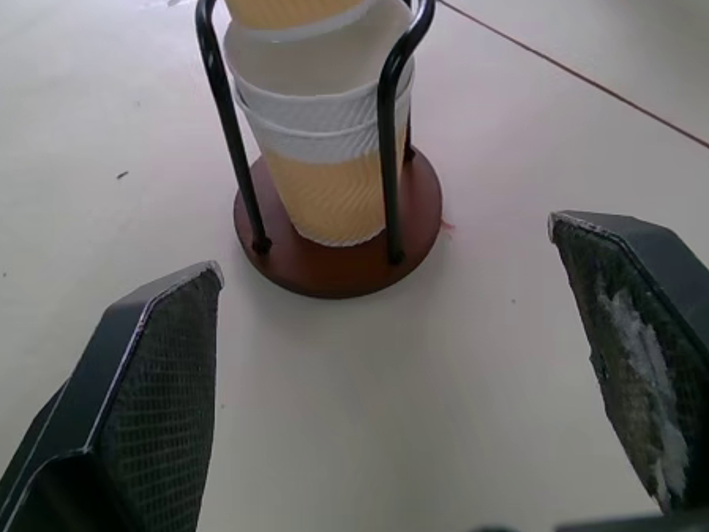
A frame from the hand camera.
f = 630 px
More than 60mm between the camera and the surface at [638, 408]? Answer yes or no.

yes

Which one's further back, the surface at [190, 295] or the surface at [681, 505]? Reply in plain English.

The surface at [190, 295] lies farther out.

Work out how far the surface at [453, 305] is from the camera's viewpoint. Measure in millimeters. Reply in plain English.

The depth is 275mm.

